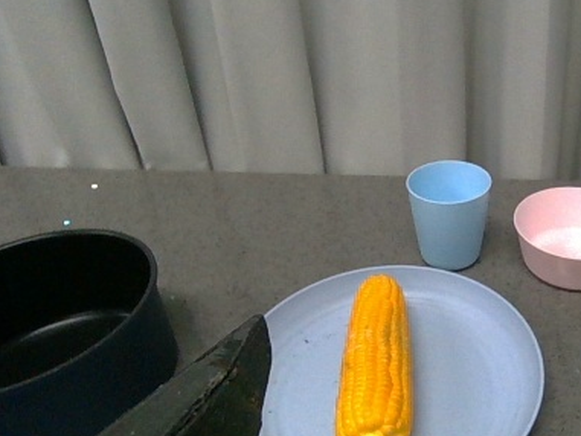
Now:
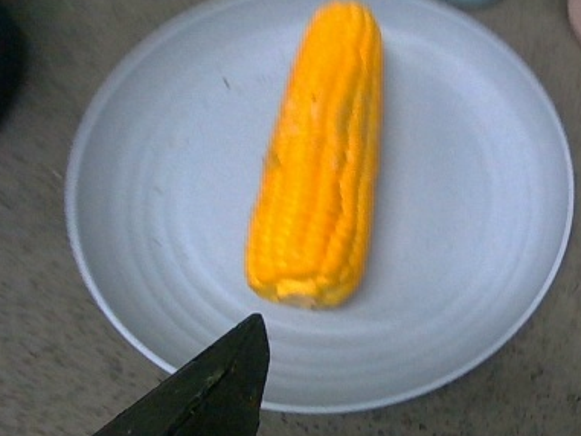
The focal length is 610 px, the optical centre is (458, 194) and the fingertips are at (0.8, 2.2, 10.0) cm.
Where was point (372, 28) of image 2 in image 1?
[397, 287]
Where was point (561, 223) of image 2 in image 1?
[538, 383]
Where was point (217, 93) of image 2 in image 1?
[301, 348]
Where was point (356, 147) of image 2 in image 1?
[396, 350]
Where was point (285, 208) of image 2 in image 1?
[358, 388]
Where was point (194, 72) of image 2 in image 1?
[285, 336]
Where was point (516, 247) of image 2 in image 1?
[513, 407]
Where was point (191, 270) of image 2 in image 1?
out of view
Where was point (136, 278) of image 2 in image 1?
out of view
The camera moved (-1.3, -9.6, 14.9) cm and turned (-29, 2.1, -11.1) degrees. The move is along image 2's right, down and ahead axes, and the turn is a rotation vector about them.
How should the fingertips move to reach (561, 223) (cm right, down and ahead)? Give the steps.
Same point in image 1: (538, 383)
Lens distortion: small
Corrected for the turn = (538, 383) rotated by (29, -2.1, 11.1) degrees = (506, 78)
Shift in y = 78 − 223 = -145 px
Pixels from centre = 78 − 194 = -116 px
Depth = (focal length × move down − pixels from centre × move ahead) ÷ shift = (610 × (-9.6) − (-116) × 14.9) ÷ (-145) = (-5856 − (-1728.4)) ÷ (-145) = -4127.6 ÷ (-145) = 28.5 cm
Right of the camera = (x − centre x) × depth ÷ focal length = (561 − 458) × 28.5 ÷ 610 = 4.8 cm
Down from the camera = (y − centre y) × depth ÷ focal length = (223 − 194) × 28.5 ÷ 610 = 1.4 cm
From the fingertips = (right, down, depth) − fingertips = (4.8, 1.4, 28.5) − (0.8, 2.2, 10.0) = (4.0, -0.8, 18.5) cm
Is that point where the fingertips would close? no
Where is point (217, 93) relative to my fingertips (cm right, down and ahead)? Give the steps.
Same point in image 1: (301, 348)
Lens distortion: small
Corrected for the turn = (301, 348) rotated by (29, -2.1, 11.1) degrees = (277, -3)
Shift in y = -3 − 93 = -96 px
Pixels from centre = -3 − 194 = -197 px
Depth = (focal length × move down − pixels from centre × move ahead) ÷ shift = (610 × (-9.6) − (-197) × 14.9) ÷ (-96) = (-5856 − (-2935.3)) ÷ (-96) = -2920.7 ÷ (-96) = 30.4 cm
Right of the camera = (x − centre x) × depth ÷ focal length = (217 − 458) × 30.4 ÷ 610 = -12.0 cm
Down from the camera = (y − centre y) × depth ÷ focal length = (93 − 194) × 30.4 ÷ 610 = -5.0 cm
From the fingertips = (right, down, depth) − fingertips = (-12.0, -5.0, 30.4) − (0.8, 2.2, 10.0) = (-12.8, -7.2, 20.4) cm
Is that point where the fingertips would close? no
